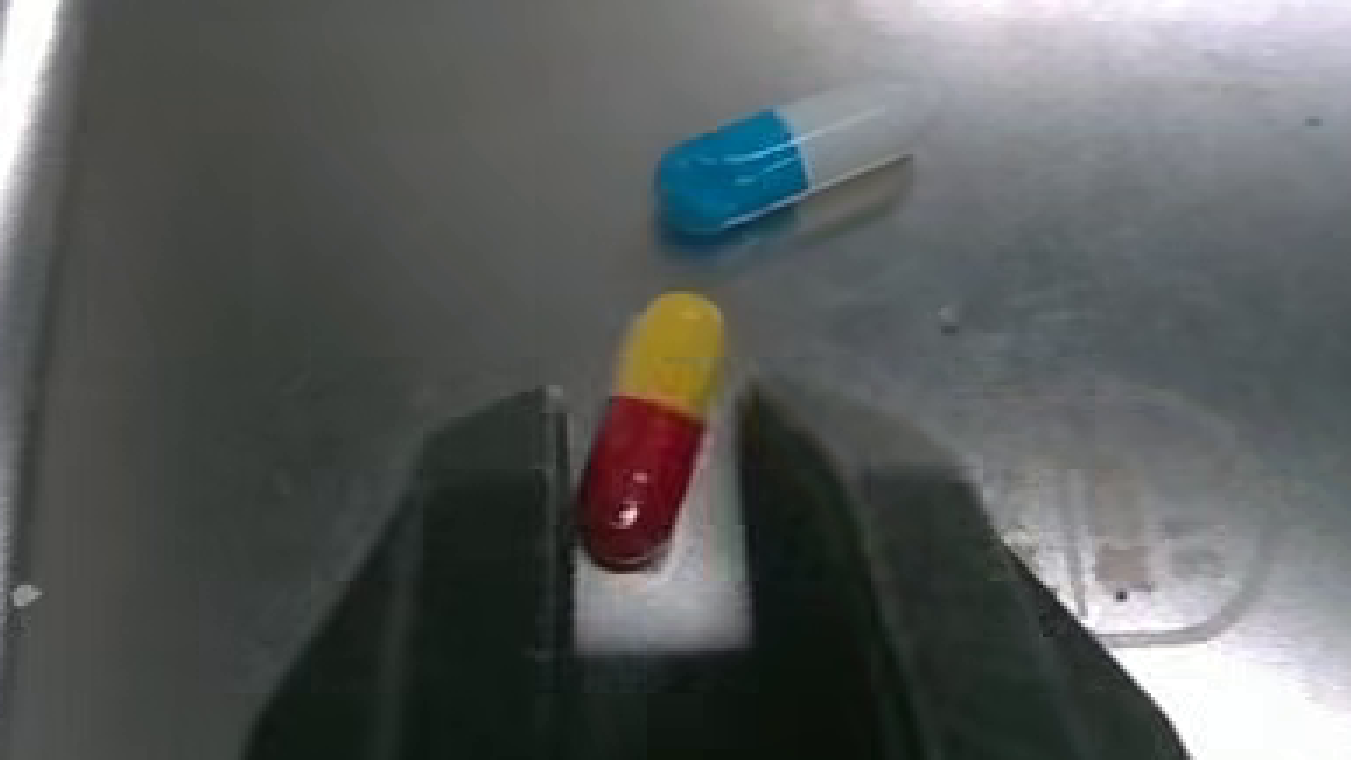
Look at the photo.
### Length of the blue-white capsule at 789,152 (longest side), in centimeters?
2.3cm

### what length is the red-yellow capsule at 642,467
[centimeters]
2.1cm

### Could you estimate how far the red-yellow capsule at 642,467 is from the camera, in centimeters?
9.9cm

